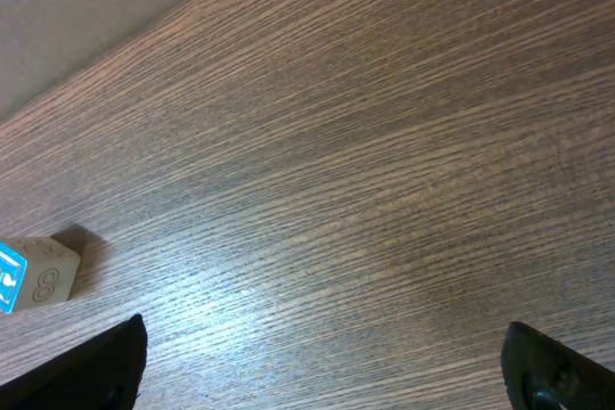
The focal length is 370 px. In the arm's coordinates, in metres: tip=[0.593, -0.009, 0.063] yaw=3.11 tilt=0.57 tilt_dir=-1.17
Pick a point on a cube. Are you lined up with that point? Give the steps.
Cube: at (25, 279)
Where the gripper would land: (366, 296)
Gap right in the image ≈ -0.161 m
Gap up in the image ≈ 0.004 m
Image right, in the arm's axes = (cos(yaw), sin(yaw)) = (cos(3.11), sin(3.11)) = (-1.000, 0.032)
Image up, in the arm's axes = (-sin(yaw), cos(yaw)) = (-0.032, -1.000)
Move = gap right × image right + gap up × image up = -0.161 × (-1.000, 0.032) + 0.004 × (-0.032, -1.000) = (0.161, -0.009) m
Target = tip + move = (0.593, -0.009) + (0.161, -0.009) = (0.754, -0.018) m
Length of the move = √(0.161² + (-0.009)²) = 0.161 m
Lined up (within 0.02 m)? 0.161 ≥ 0.02, so no
